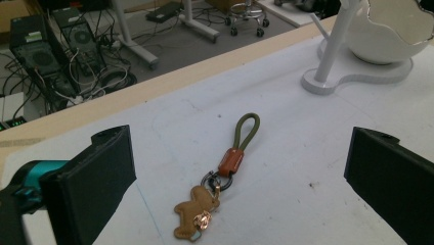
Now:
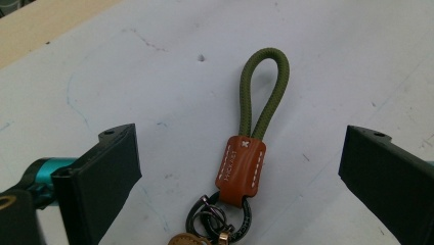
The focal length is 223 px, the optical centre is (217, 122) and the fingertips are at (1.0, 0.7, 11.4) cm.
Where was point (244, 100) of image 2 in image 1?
[236, 134]
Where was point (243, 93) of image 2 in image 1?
[236, 131]
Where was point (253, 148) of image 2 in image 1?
[237, 153]
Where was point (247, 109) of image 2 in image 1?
[237, 138]
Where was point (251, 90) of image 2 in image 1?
[241, 131]
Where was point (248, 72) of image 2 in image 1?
[240, 122]
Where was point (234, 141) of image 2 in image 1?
[230, 150]
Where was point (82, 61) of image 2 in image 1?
[161, 111]
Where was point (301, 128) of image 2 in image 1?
[264, 151]
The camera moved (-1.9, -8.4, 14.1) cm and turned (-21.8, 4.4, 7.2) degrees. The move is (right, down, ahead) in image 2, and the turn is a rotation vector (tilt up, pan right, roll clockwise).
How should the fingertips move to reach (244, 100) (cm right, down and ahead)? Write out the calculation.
Match in image 1: (236, 134)
Lens distortion: small
Without the rotation = (236, 134) rotated by (21.8, -4.4, -7.2) degrees = (215, 45)
Disparity in y = 45 - 100 = -55 px
Pixels from centre = 45 - 122 = -77 px
Depth = (focal length × move down - pixels from centre × move ahead) / disparity = (223 × (-8.4) - (-77) × 14.1) / (-55) = (-1873.2 - (-1085.7)) / (-55) = -787.5 / (-55) = 14.3 cm
Right of the camera = (x - centre x) × depth / focal length = (244 - 217) × 14.3 / 223 = 1.7 cm
Down from the camera = (y - centre y) × depth / focal length = (100 - 122) × 14.3 / 223 = -1.4 cm
Offset = (right, down, depth) - fingertips = (1.7, -1.4, 14.3) - (1.0, 0.7, 11.4) = (0.7, -2.1, 2.9) cm
Between the fingers? no
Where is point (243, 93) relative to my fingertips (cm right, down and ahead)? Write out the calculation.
Match in image 1: (236, 131)
Lens distortion: small
Without the rotation = (236, 131) rotated by (21.8, -4.4, -7.2) degrees = (215, 42)
Disparity in y = 42 - 93 = -51 px
Pixels from centre = 42 - 122 = -80 px
Depth = (focal length × move down - pixels from centre × move ahead) / disparity = (223 × (-8.4) - (-80) × 14.1) / (-51) = (-1873.2 - (-1128)) / (-51) = -745.2 / (-51) = 14.6 cm
Right of the camera = (x - centre x) × depth / focal length = (243 - 217) × 14.6 / 223 = 1.7 cm
Down from the camera = (y - centre y) × depth / focal length = (93 - 122) × 14.6 / 223 = -1.9 cm
Offset = (right, down, depth) - fingertips = (1.7, -1.9, 14.6) - (1.0, 0.7, 11.4) = (0.7, -2.6, 3.2) cm
Between the fingers? no
